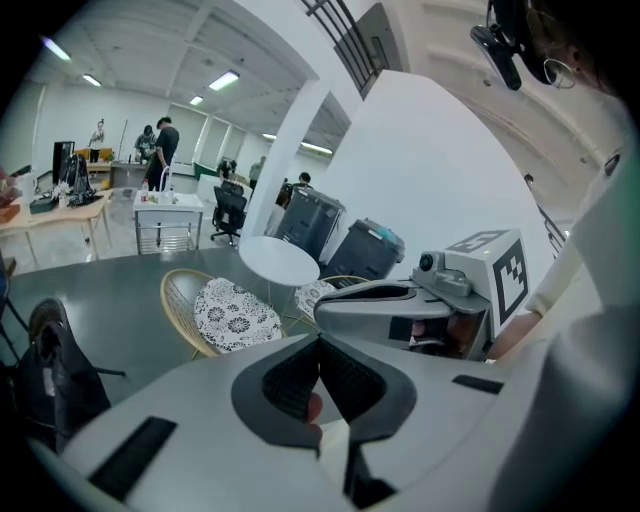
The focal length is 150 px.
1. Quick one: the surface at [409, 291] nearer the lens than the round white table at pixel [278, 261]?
Yep
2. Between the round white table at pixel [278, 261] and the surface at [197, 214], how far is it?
Best guess: 1.20 m.
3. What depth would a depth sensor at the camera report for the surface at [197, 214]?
The camera is 1.25 m from the surface at [197, 214].
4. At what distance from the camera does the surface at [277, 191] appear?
Somewhere near 1.79 m.
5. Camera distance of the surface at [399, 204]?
About 1.62 m.
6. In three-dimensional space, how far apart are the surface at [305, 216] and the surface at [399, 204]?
Roughly 1.11 m.
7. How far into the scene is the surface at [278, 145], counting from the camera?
1.49 m.
